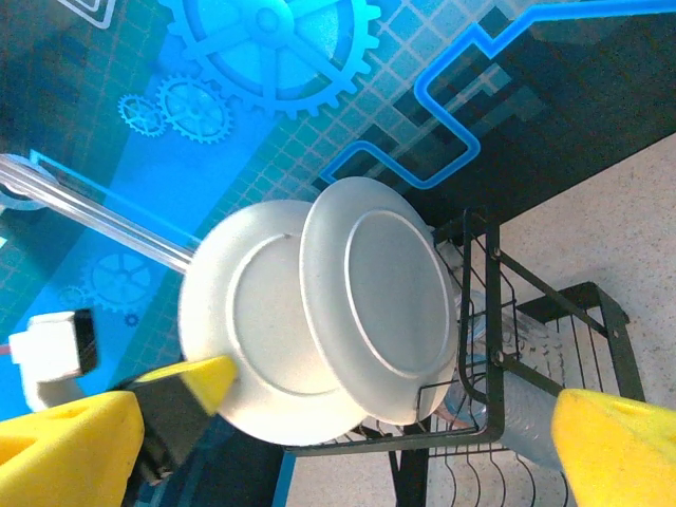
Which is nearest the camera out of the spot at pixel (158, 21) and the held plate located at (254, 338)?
held plate located at (254, 338)
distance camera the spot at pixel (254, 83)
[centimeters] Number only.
60.3
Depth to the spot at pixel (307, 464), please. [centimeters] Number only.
84.0
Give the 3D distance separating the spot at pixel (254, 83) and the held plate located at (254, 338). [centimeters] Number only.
44.0
